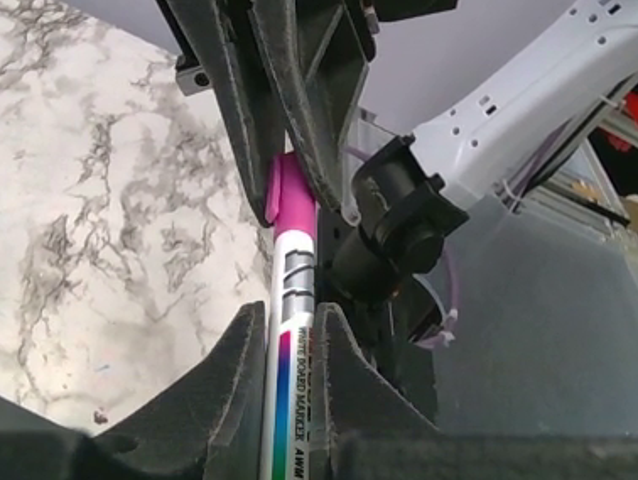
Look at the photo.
(1) How do pixel <39, 190> and pixel <375, 403> compare, which is closer to the camera? Answer in JSON.
Solution: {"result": "pixel <375, 403>"}
(2) What's the spatial distance between pixel <215, 256> and pixel <39, 190>? Answer in mm. Answer in JSON.
Solution: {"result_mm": 146}
(3) How far back from the lens is pixel <277, 440>? Answer in mm. Answer in JSON.
Solution: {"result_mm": 111}
(4) Work out how far pixel <326, 316> is from the camera's viewpoint. Answer in mm. Answer in JSON.
Solution: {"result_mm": 132}
